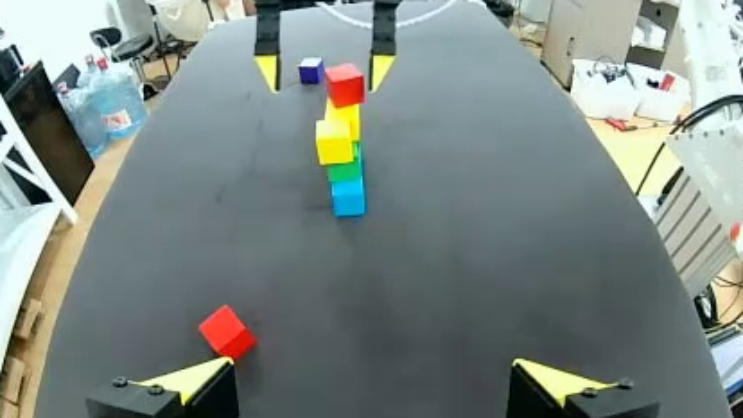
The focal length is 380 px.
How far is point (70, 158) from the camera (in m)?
1.475
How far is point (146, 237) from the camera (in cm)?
37.3
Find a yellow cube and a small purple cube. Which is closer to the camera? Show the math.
Yellow cube: pixel (331, 133), depth ≈ 32.5 cm
Small purple cube: pixel (311, 70), depth ≈ 53.9 cm
Depths: 32.5 < 53.9
Closer: yellow cube
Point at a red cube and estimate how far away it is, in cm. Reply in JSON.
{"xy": [223, 327], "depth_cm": 27.8}
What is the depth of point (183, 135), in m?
0.492
